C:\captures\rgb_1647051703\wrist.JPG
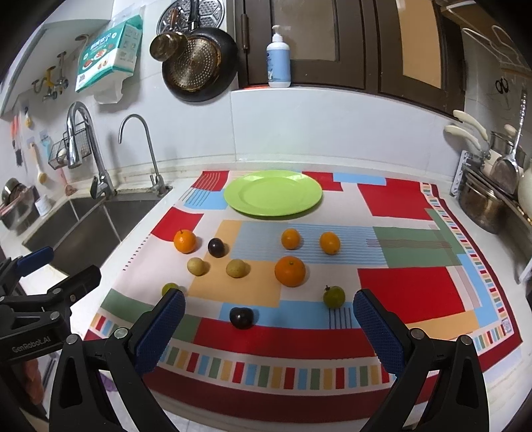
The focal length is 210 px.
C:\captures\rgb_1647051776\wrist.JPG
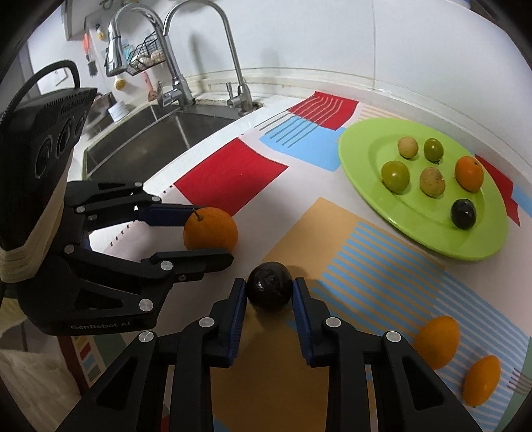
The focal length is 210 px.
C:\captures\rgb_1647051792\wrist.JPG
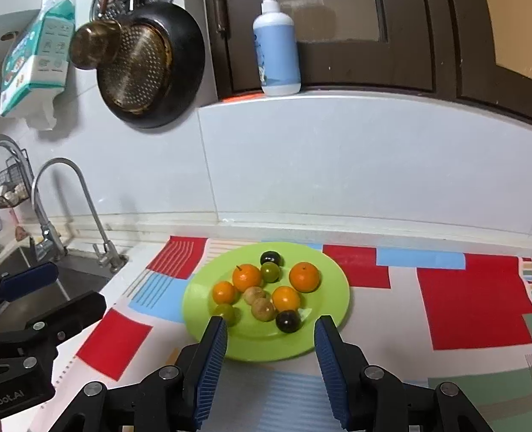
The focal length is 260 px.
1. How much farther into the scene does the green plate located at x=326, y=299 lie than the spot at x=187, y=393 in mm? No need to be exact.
248 mm
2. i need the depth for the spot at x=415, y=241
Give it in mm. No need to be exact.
363 mm
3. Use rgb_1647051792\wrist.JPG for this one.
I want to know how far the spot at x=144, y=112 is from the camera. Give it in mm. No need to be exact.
366 mm
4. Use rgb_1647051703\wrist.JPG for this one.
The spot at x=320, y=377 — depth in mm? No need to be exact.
166 mm
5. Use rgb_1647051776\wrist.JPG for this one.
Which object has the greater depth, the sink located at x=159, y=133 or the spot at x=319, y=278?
the sink located at x=159, y=133
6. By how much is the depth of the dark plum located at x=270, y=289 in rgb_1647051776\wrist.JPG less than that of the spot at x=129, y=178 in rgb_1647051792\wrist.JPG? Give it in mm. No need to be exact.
381 mm
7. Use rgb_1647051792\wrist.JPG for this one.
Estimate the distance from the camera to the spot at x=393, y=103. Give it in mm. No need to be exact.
302 mm
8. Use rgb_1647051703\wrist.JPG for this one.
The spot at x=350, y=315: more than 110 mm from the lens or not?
yes
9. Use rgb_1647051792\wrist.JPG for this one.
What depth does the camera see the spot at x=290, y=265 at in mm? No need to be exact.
383 mm
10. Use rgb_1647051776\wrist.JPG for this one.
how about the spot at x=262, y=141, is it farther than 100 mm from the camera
yes
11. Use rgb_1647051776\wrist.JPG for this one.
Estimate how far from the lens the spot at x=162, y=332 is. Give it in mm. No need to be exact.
123 mm
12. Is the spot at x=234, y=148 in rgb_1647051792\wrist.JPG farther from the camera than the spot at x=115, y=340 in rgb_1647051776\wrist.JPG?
yes
